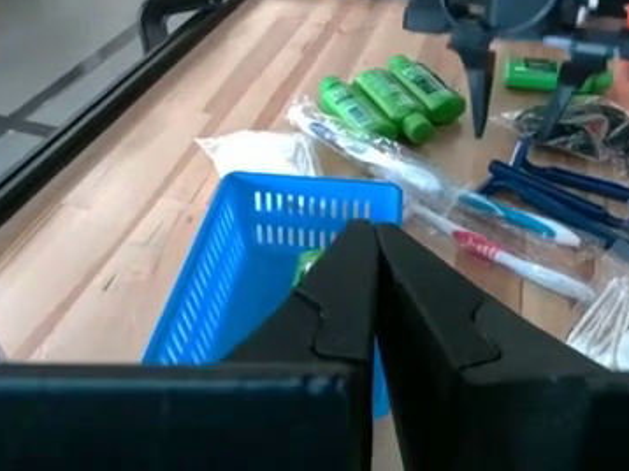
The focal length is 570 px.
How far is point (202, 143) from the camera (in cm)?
44.9
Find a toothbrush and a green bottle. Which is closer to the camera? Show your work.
Toothbrush: at (471, 241), depth ≈ 38.3 cm
Green bottle: at (445, 104), depth ≈ 49.5 cm
Compare the depths: 38.3 < 49.5
Answer: toothbrush
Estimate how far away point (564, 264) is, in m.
0.375
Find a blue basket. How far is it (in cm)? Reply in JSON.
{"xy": [276, 217], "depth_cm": 37.3}
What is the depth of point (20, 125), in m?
2.227
